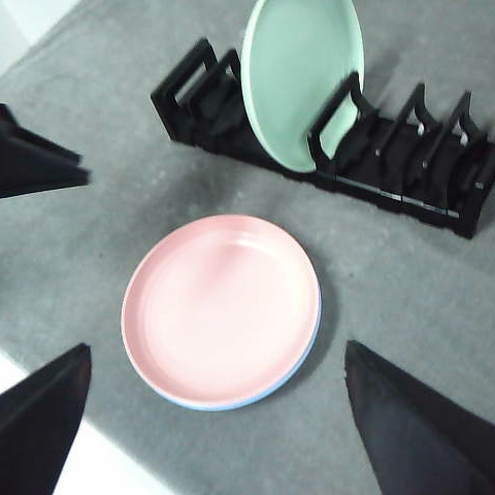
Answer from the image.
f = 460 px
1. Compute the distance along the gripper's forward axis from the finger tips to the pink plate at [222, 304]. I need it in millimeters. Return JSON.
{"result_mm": 323}
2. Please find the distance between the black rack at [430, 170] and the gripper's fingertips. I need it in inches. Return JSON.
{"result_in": 15}
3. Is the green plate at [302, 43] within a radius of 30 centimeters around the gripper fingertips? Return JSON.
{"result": false}
